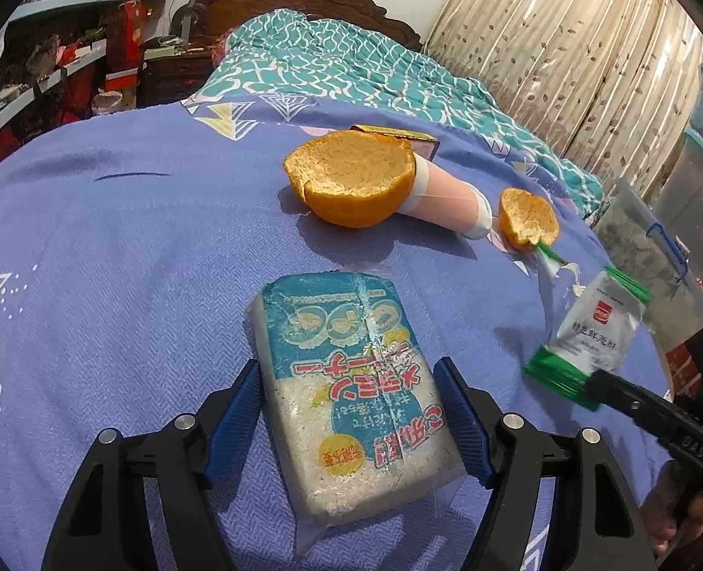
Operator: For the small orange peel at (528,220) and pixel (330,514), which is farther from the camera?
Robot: the small orange peel at (528,220)
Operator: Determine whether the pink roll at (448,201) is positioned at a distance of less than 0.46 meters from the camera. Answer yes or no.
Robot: yes
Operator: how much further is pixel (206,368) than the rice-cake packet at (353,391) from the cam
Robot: approximately 0.021 meters
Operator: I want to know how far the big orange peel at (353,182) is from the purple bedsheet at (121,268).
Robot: approximately 0.152 meters
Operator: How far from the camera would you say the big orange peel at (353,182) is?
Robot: approximately 0.175 meters
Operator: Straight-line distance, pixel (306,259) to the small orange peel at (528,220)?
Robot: approximately 0.269 meters
